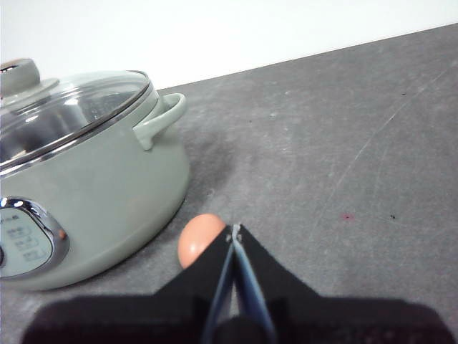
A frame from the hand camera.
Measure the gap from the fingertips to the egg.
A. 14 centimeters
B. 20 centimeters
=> A.
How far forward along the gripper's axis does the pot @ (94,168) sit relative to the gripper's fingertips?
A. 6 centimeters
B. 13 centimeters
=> B.
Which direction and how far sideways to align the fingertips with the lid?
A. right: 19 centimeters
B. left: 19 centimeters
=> B.
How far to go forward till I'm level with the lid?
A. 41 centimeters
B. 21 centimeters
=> B.
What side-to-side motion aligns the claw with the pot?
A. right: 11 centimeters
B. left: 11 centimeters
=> B.
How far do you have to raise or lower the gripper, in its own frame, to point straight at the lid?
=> up: 2 centimeters
